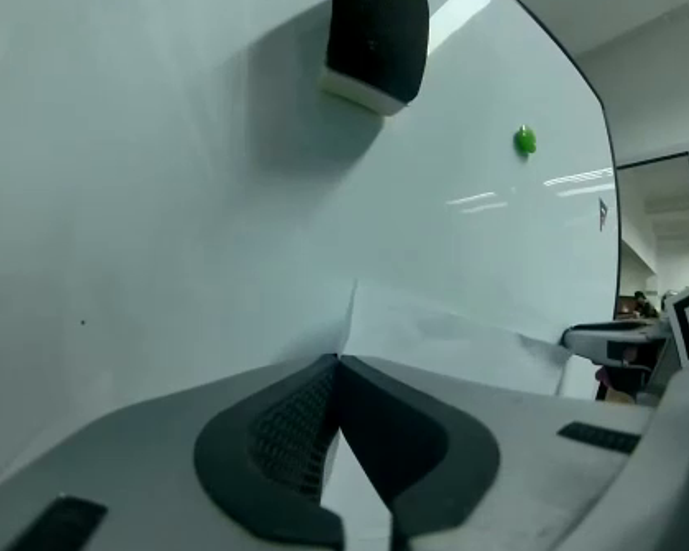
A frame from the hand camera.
viewer distance to the spot at pixel <300, 277>:
12.7 centimetres
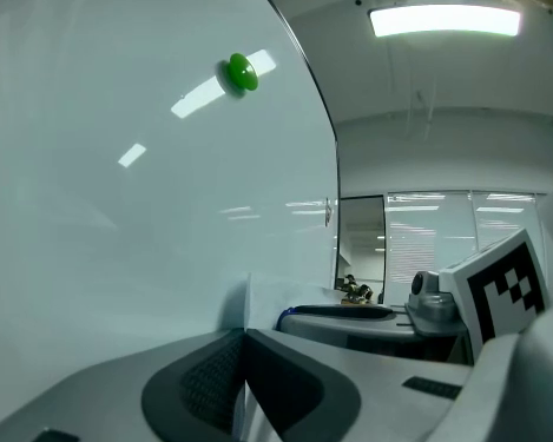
viewer distance to the spot at pixel <160, 186>:
6.0 centimetres
